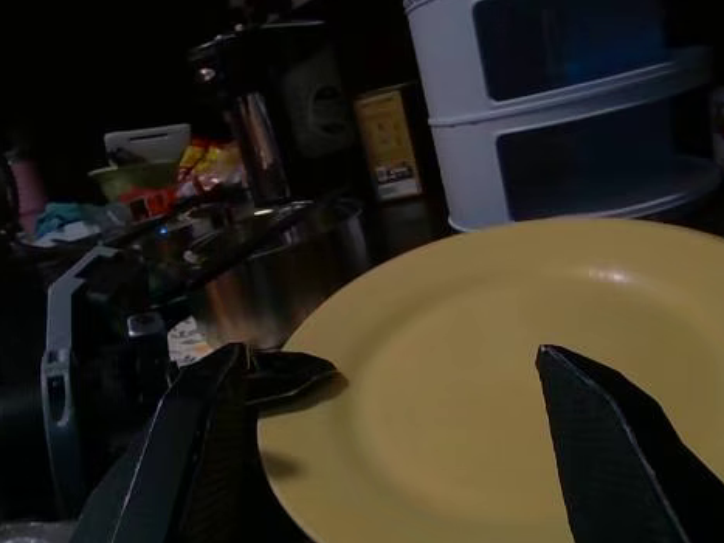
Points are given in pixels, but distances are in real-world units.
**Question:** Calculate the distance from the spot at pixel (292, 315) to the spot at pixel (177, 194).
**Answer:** 628 millimeters.

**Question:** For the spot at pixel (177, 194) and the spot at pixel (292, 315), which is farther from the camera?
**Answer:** The spot at pixel (177, 194).

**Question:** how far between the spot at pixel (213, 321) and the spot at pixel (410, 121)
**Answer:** 469 millimeters.

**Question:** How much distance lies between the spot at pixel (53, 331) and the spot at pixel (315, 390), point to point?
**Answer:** 110 millimeters.

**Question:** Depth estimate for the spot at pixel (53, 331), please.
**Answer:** 242 millimeters.

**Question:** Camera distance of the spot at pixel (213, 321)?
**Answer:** 442 millimeters.

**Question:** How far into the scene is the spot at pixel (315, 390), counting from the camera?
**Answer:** 278 millimeters.

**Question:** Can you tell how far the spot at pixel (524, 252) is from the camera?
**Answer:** 327 millimeters.

